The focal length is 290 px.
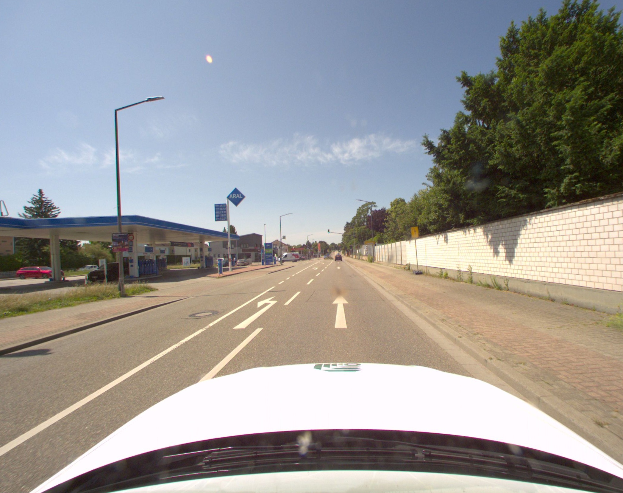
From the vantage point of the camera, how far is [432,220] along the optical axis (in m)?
13.6

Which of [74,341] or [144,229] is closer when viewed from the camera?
[74,341]

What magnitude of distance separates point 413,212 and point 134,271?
83.3 ft

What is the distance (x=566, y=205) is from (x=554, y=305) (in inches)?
88.8

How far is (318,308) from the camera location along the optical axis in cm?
805

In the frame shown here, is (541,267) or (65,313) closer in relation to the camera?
(541,267)

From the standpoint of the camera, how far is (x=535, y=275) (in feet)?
24.0

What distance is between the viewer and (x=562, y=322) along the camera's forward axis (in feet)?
16.0

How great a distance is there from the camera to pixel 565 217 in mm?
6223

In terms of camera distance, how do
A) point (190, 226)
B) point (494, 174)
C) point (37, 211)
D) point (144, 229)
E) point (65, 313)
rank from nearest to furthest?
point (494, 174) < point (65, 313) < point (144, 229) < point (190, 226) < point (37, 211)

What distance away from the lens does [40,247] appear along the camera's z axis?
57.9 m

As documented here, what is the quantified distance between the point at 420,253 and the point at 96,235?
98.7 feet

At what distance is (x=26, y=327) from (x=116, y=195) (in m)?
7.59

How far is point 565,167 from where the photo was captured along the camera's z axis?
20.5 ft

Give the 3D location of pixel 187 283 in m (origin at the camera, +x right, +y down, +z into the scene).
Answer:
(-8.56, 2.59, 20.85)

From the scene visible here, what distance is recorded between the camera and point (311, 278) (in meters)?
18.2

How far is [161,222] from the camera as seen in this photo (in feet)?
87.3

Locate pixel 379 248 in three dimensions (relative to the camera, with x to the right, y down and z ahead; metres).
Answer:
(8.80, 0.31, 36.03)

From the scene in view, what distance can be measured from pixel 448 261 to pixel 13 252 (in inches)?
2686

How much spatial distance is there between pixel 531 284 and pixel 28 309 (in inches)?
607

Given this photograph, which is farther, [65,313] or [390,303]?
[65,313]

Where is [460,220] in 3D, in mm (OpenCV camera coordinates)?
(6518, -1124, 12122)

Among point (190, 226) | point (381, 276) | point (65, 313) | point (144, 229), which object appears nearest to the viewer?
point (65, 313)
